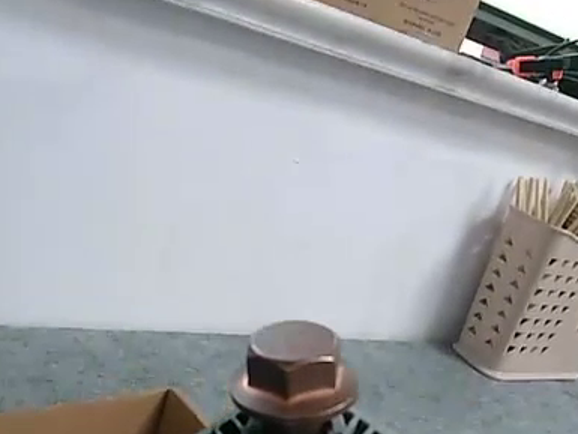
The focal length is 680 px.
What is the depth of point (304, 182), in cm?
54.2
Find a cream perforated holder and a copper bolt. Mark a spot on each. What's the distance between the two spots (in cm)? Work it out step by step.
Cream perforated holder: at (550, 289), depth ≈ 64.2 cm
Copper bolt: at (296, 383), depth ≈ 11.4 cm
Difference in the image plane ≈ 24.2 cm
Depth difference = 64.2 - 11.4 = 52.8 cm
Straight-line distance = √(difference in the image plane² + depth difference²) = √(24.2² + 52.8²) = 58.1 cm
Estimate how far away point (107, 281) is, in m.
0.502
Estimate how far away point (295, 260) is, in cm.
57.5
